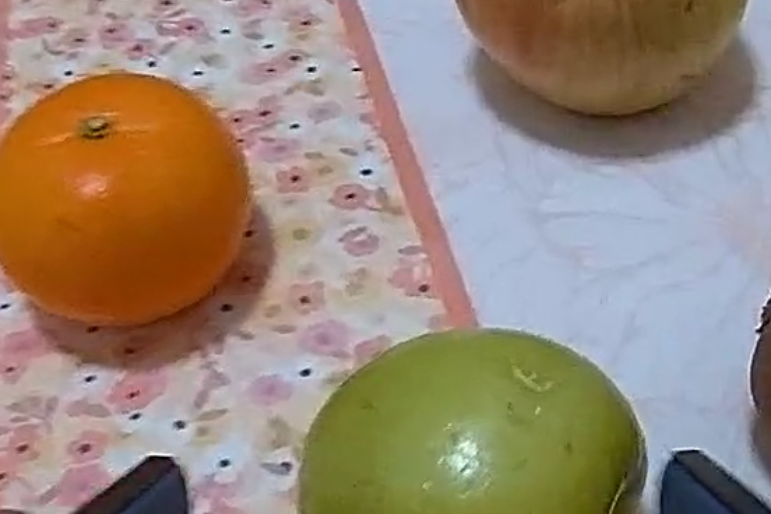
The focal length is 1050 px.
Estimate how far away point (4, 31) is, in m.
0.309
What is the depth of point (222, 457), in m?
0.201
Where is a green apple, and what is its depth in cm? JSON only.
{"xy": [476, 465], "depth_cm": 14.6}
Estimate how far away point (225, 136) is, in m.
0.221
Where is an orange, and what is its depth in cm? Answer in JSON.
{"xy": [119, 182], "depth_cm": 20.2}
